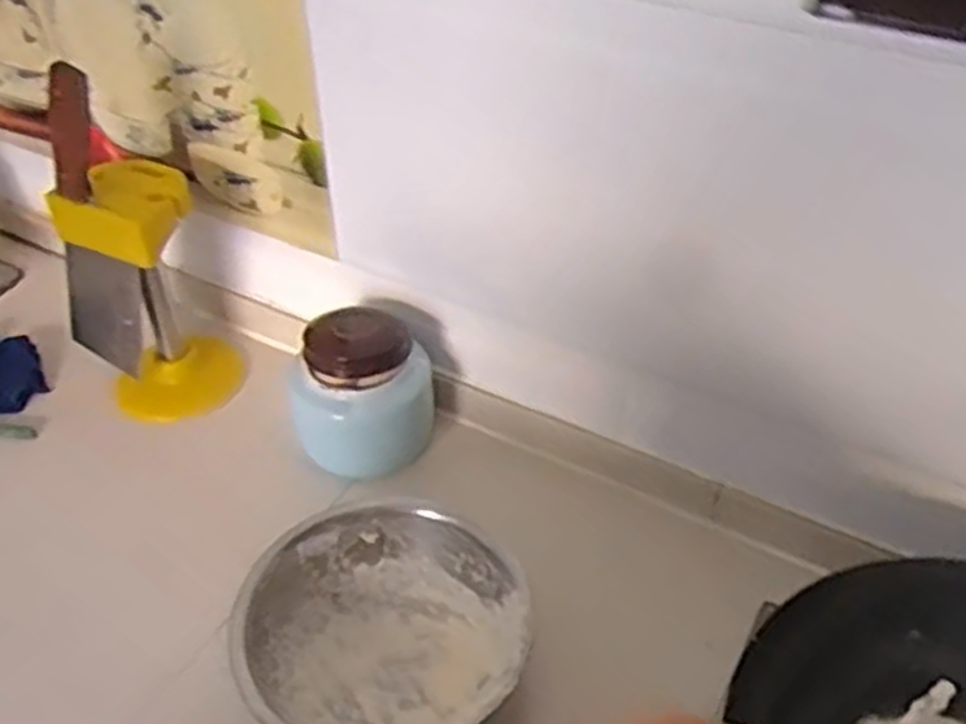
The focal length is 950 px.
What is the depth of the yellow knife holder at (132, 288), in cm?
89.2
